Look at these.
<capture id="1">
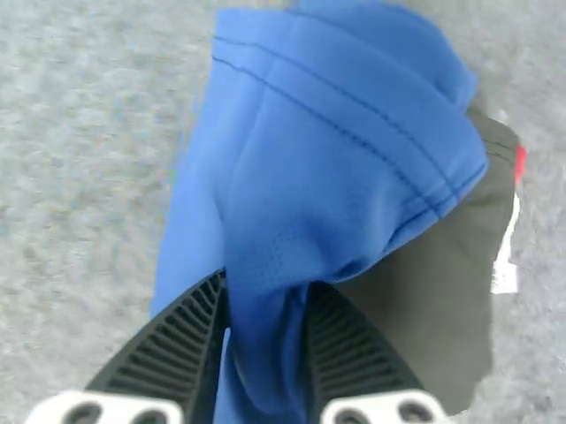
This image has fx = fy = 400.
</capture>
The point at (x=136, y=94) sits 264 millimetres from the camera.
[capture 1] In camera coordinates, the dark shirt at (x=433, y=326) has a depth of 191 millimetres.
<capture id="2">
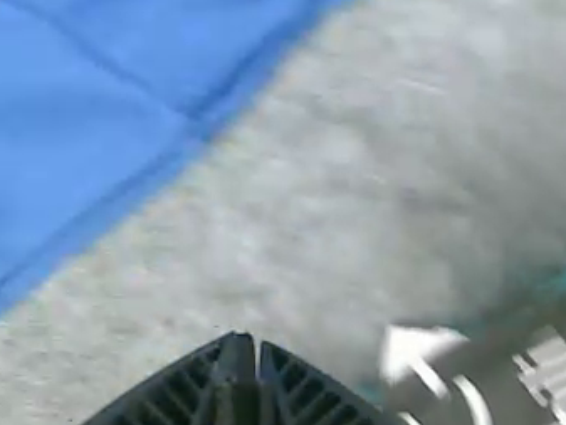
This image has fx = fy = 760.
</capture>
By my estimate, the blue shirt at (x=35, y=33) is 253 millimetres from the camera.
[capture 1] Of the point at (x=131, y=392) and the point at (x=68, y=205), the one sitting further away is the point at (x=68, y=205).
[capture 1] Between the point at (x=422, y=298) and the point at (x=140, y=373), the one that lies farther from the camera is the point at (x=422, y=298).
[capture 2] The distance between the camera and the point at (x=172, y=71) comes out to 262 millimetres.
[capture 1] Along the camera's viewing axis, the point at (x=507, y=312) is 284 millimetres out.
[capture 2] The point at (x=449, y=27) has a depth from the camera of 276 millimetres.
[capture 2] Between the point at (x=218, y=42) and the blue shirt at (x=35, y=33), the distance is 60 millimetres.
